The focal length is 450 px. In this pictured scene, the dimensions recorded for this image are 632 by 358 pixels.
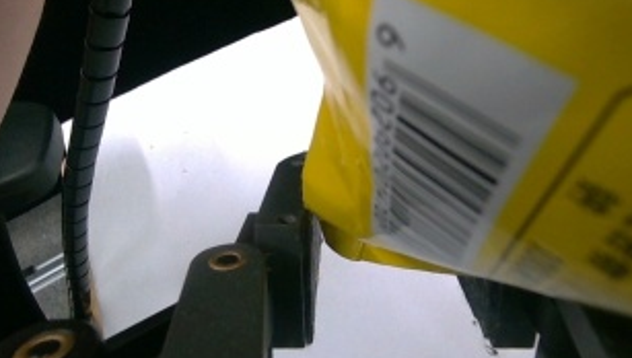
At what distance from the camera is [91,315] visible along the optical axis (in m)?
0.25

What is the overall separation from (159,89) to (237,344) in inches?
14.09

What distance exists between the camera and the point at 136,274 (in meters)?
0.26

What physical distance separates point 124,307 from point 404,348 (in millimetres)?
150

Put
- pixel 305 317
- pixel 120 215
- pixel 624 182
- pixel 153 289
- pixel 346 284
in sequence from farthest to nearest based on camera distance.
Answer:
pixel 120 215, pixel 153 289, pixel 346 284, pixel 305 317, pixel 624 182

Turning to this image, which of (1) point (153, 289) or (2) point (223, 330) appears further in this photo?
(1) point (153, 289)

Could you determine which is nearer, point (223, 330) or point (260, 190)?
point (223, 330)

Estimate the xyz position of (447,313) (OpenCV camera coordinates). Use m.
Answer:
(0.059, 0.060, 0.197)

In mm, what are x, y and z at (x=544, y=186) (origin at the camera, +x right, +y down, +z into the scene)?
(25, 1, 47)

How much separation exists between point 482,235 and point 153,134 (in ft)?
1.05

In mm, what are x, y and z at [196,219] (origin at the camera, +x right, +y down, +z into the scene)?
(-71, 24, 276)

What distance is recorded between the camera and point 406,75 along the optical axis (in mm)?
50

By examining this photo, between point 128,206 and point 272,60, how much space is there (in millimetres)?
162

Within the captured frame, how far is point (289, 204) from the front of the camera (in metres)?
0.09

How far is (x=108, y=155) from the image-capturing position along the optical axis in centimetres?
33.8

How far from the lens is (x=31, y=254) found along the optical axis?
1238mm

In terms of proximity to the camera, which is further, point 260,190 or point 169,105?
point 169,105

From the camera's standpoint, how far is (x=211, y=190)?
0.946 feet

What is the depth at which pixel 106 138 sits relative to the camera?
35.3cm

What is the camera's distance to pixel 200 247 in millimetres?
259

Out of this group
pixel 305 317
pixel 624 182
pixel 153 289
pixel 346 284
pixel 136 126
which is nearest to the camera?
pixel 624 182

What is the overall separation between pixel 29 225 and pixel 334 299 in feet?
4.52

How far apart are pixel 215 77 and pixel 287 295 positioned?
12.66 inches
